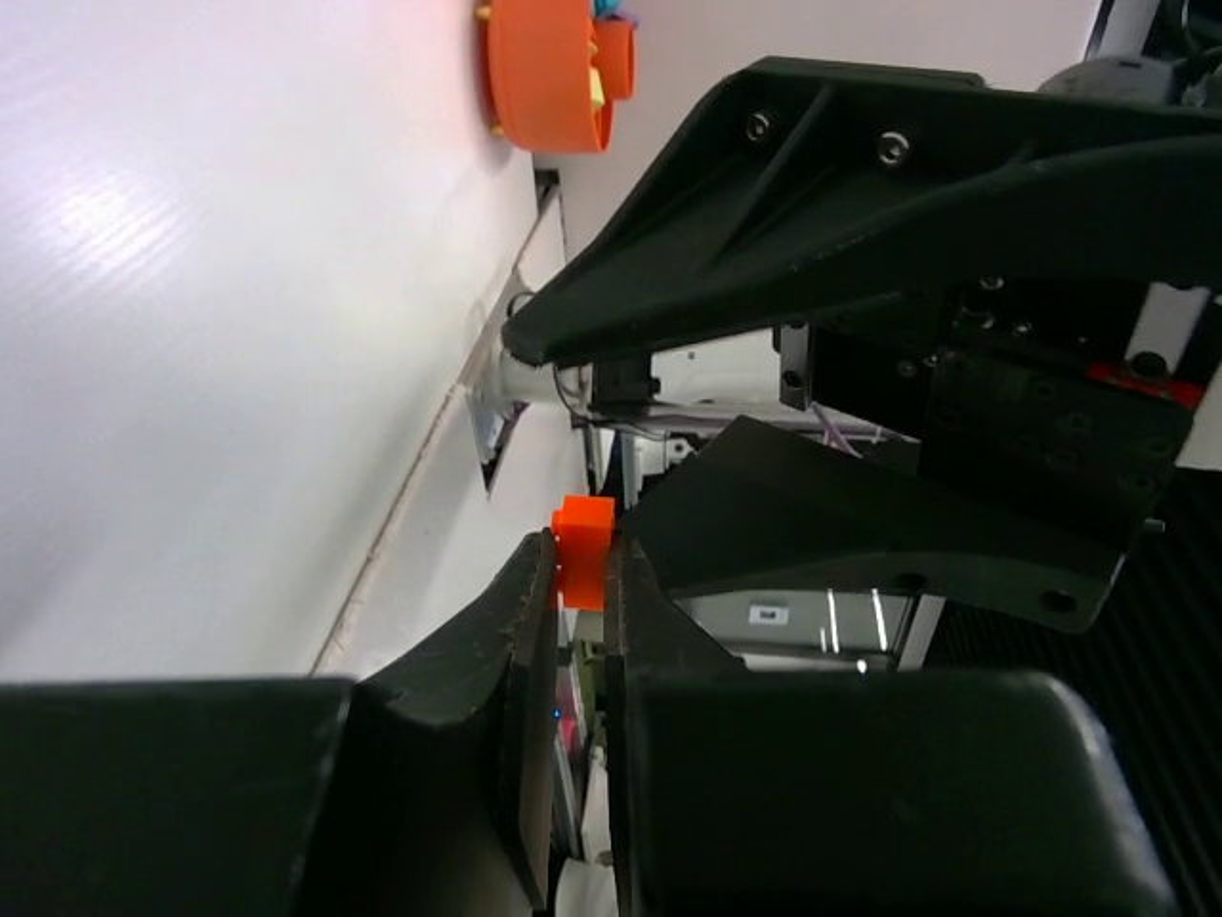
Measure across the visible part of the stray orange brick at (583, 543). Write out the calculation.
Actual span ≈ 2.2 cm
Edge pixels: (583, 497), (583, 608)
Span in the image = 608 − 497 = 111 px
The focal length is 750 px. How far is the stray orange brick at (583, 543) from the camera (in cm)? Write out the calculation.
Distance = focal length × actual span / span in the image = 750 × 2.2 / 111 = 14.9 cm
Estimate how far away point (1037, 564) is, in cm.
16.7
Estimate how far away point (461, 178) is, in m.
0.58
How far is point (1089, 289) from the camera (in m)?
0.15
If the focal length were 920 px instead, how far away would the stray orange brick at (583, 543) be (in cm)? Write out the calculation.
Distance = focal length × actual span / span in the image = 920 × 2.2 / 111 = 18.2 cm
